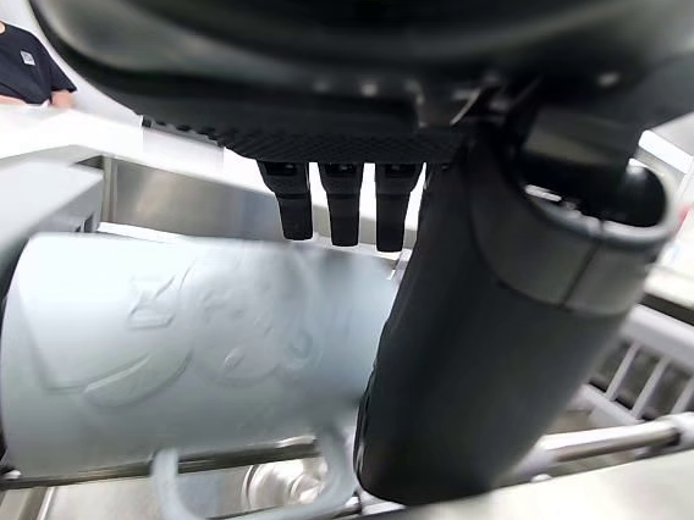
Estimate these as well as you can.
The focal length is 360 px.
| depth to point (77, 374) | 8.0 cm |
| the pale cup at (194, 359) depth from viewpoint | 9.3 cm |
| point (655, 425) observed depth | 13.9 cm |
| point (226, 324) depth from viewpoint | 9.7 cm |
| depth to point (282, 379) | 9.8 cm |
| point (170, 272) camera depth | 9.9 cm |
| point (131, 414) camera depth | 8.4 cm |
